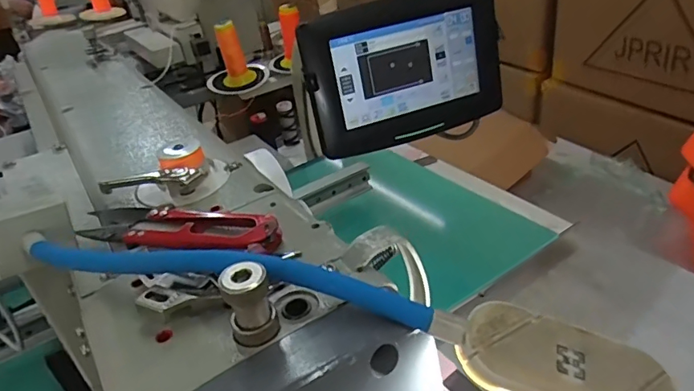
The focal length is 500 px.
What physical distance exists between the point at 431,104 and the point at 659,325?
1.010 feet

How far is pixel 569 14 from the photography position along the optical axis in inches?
50.11

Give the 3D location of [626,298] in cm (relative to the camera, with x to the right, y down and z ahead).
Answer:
(28.1, 10.4, 50.1)

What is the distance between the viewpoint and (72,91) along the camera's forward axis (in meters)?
0.463

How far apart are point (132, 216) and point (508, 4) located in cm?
141.6

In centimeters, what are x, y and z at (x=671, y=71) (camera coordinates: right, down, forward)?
(69.6, -26.7, 107.0)

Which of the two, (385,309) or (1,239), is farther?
(1,239)

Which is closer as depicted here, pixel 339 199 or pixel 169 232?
pixel 169 232

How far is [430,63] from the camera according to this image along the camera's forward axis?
19.93 inches

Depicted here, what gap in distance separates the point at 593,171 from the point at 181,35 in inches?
48.71

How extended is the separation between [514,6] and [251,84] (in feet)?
2.761

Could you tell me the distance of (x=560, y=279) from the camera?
0.551 metres

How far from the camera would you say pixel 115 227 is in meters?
0.257

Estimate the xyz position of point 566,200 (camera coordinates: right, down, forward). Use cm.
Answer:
(50.6, 1.2, 114.8)

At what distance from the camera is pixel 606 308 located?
0.508 metres

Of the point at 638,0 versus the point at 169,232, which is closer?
the point at 169,232

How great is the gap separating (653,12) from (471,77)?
0.813 metres

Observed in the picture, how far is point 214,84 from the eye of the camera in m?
0.973

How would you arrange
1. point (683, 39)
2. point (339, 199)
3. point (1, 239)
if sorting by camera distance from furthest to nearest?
1. point (683, 39)
2. point (339, 199)
3. point (1, 239)

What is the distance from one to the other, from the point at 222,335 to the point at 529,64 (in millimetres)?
1443

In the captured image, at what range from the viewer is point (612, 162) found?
1.201m

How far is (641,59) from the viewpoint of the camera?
44.36 inches

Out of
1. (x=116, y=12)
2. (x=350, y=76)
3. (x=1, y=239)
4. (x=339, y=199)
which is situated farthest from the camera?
(x=116, y=12)
